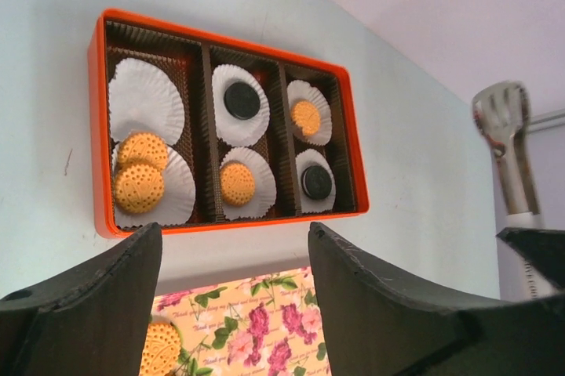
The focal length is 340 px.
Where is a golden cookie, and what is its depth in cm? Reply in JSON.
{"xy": [237, 180], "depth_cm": 38.4}
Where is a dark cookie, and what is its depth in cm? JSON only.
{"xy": [242, 98], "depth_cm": 40.3}
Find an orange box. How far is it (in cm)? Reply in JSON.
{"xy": [218, 48], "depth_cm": 36.2}
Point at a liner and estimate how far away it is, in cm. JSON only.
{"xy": [253, 211], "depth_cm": 39.1}
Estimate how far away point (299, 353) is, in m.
0.404
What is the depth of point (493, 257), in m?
0.720
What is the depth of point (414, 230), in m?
0.579
